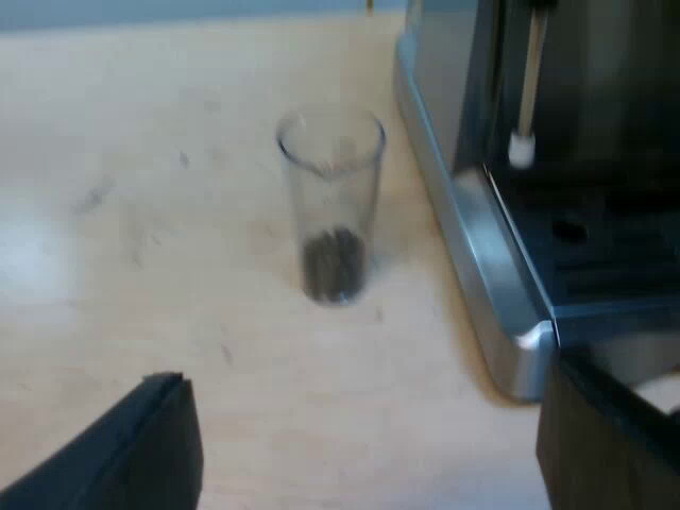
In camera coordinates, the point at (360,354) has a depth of 35 centimetres.
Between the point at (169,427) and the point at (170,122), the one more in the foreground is the point at (169,427).
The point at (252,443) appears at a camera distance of 32 centimetres.
